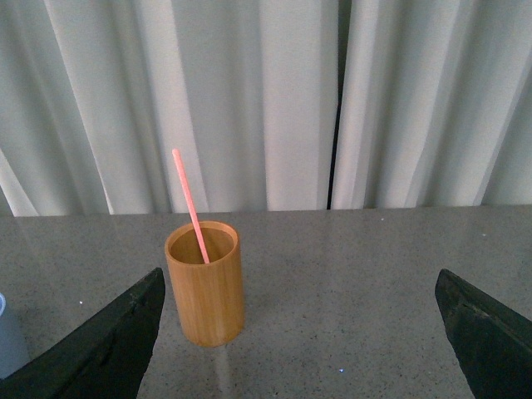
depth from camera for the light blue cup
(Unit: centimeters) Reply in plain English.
The range from the camera to the light blue cup is 34.1 cm.
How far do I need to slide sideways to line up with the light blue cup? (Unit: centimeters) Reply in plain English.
Laterally, the light blue cup lies away from the gripper tips by 27.1 cm left.
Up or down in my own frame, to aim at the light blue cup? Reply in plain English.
To point straight at the light blue cup, the robot's hand shifts in its camera picture down.
